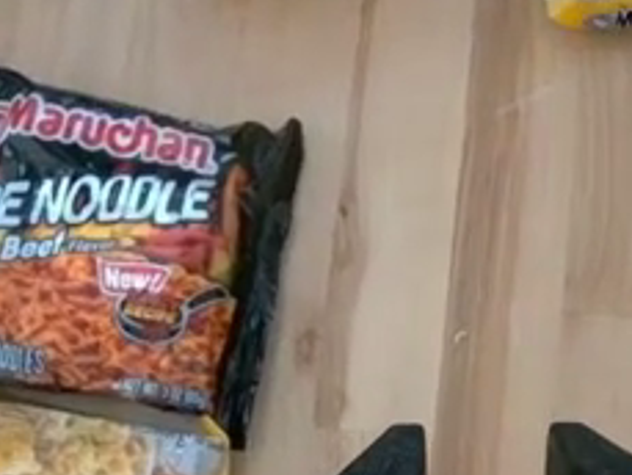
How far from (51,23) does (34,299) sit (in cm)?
12.5

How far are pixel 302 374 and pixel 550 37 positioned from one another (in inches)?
6.85

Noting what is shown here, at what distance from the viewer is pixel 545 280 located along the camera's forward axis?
34.9 centimetres

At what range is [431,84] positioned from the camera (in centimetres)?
37.2

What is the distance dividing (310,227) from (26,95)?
11.7cm

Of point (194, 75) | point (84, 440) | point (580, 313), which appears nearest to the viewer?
point (84, 440)

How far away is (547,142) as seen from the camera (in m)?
0.364

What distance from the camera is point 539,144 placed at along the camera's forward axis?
36.4 cm

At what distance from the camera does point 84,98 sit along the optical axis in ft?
1.155

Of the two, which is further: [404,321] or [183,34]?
[183,34]

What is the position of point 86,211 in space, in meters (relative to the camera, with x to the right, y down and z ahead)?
(-0.081, -0.009, 0.332)

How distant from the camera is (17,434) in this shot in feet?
1.034

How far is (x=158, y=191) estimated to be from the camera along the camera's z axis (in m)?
0.333

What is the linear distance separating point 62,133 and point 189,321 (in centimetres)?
8.5

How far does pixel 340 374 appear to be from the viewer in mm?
344

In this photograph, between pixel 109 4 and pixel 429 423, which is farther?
pixel 109 4

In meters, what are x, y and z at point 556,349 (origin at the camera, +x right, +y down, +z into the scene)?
(0.095, 0.044, 0.342)

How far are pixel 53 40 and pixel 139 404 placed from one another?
160 millimetres

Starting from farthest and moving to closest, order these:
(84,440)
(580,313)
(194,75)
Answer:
(194,75), (580,313), (84,440)

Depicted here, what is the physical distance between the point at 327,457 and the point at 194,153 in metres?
0.124

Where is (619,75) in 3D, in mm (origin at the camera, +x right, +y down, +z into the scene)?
(127, -67, 369)

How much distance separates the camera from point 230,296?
33.1 centimetres

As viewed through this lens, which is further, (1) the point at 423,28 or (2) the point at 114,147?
(1) the point at 423,28
